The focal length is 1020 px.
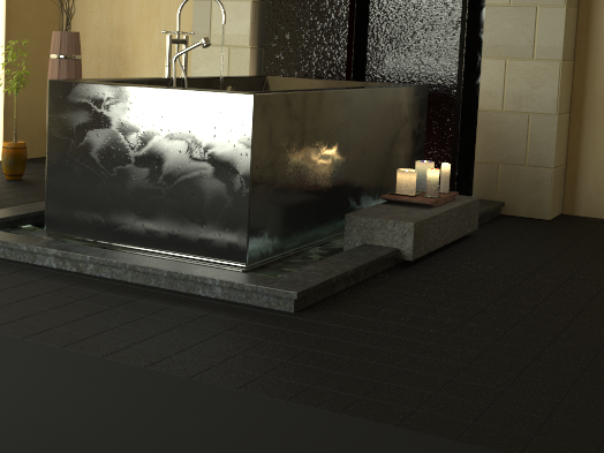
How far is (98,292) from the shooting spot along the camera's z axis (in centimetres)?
382

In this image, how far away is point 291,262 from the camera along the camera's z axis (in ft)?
14.7

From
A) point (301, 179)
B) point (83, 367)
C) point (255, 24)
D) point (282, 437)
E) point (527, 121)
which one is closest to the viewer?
point (282, 437)

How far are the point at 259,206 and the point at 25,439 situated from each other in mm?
1967

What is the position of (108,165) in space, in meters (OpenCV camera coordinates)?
(-0.85, -0.27, 4.44)

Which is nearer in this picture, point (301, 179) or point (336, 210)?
point (301, 179)

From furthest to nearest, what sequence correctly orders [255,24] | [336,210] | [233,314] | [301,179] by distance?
[255,24] → [336,210] → [301,179] → [233,314]

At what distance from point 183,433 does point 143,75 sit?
5.32 metres

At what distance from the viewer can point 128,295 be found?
3.80m

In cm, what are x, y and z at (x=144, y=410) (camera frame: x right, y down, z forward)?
(-41, 48, 267)

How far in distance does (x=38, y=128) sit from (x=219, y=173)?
392 cm

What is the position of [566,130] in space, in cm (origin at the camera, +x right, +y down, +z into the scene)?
(157, -57, 620)

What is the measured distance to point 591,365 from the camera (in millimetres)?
3307

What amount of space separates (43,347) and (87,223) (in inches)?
57.8

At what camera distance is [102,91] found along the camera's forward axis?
173 inches

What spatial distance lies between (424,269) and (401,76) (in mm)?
2090

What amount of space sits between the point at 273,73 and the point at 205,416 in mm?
4316

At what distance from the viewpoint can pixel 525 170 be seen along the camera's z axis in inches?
239

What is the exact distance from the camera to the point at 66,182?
4.56 meters

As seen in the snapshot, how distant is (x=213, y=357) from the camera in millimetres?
3133

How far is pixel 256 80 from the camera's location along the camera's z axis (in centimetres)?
612

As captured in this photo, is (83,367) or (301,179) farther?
(301,179)

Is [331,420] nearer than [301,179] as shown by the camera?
Yes
